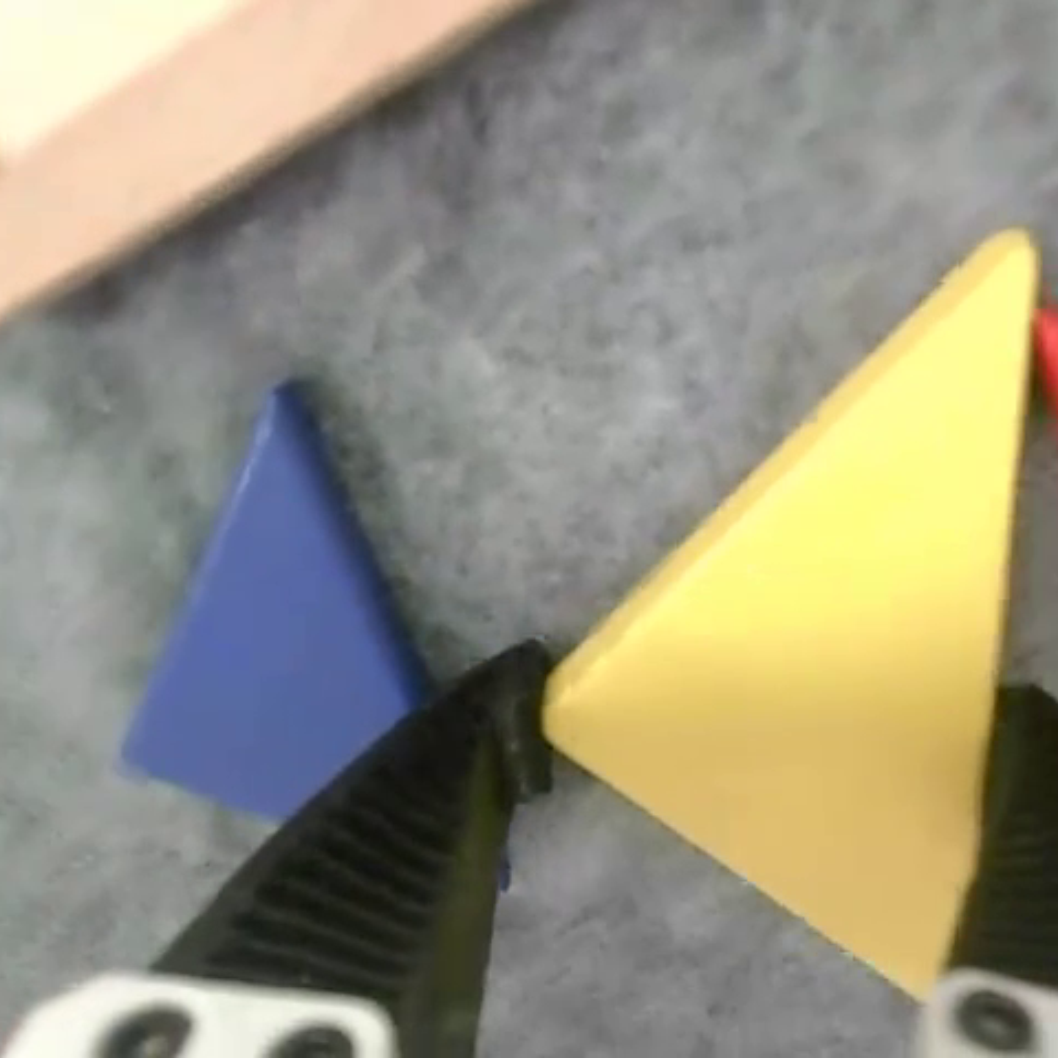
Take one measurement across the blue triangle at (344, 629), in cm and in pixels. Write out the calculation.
True span ≈ 2.9 cm
Endpoints: (196, 568), (424, 663)
Apparent span = √((424 - 196)² + (663 - 568)²) = 247 px
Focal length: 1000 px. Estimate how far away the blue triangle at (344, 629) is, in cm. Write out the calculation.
Depth = focal length · true span / apparent span = 1000 · 2.9 / 247 = 11.7 cm
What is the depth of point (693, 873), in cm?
14.1
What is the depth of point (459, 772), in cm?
10.3
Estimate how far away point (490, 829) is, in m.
0.11
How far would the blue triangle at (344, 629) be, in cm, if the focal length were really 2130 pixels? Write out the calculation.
Depth = focal length · true span / apparent span = 2130 · 2.9 / 247 = 25.0 cm
